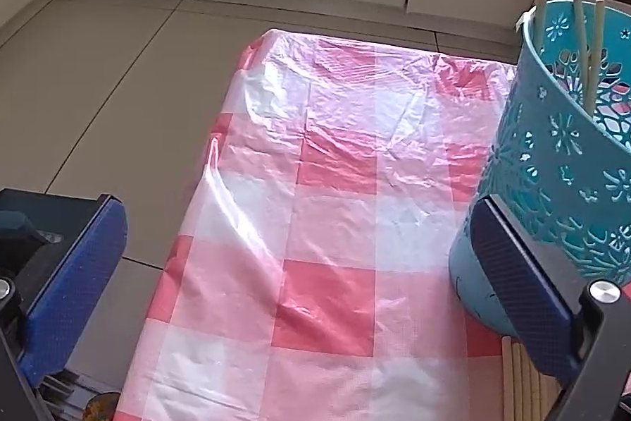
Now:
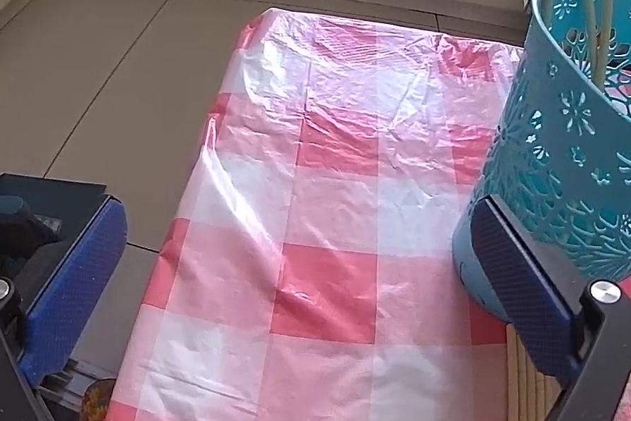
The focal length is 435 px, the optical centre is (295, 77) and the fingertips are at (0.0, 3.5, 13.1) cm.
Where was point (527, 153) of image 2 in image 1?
[519, 172]
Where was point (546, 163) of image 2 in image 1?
[536, 182]
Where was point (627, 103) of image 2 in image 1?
[620, 120]
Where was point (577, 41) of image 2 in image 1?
[569, 62]
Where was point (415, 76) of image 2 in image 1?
[412, 96]
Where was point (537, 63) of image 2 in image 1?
[528, 86]
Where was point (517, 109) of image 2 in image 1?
[510, 130]
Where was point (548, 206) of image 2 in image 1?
[539, 222]
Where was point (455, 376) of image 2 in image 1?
[452, 388]
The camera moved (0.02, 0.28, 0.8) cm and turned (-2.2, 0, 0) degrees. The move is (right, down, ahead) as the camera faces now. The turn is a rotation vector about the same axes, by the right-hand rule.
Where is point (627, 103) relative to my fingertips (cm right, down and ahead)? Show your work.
Same point in image 1: (620, 120)
Lens distortion: too large to triangulate
Depth by eye ≈ 19.5 cm
Right of the camera ≈ 19.0 cm
Down from the camera ≈ 1.5 cm
Offset = (right, down, depth) - fingertips = (19.0, 1.5, 19.5) - (0.0, 3.5, 13.1) = (19.0, -2.0, 6.4) cm
Between the fingers? no
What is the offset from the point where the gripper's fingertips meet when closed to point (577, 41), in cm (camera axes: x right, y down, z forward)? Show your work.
Same point in image 1: (569, 62)
Lens distortion: too large to triangulate
Depth by eye ≈ 19.4 cm
Right of the camera ≈ 14.9 cm
Down from the camera ≈ -1.9 cm
Offset = (right, down, depth) - fingertips = (14.9, -1.9, 19.4) - (0.0, 3.5, 13.1) = (14.9, -5.4, 6.3) cm
Between the fingers? no
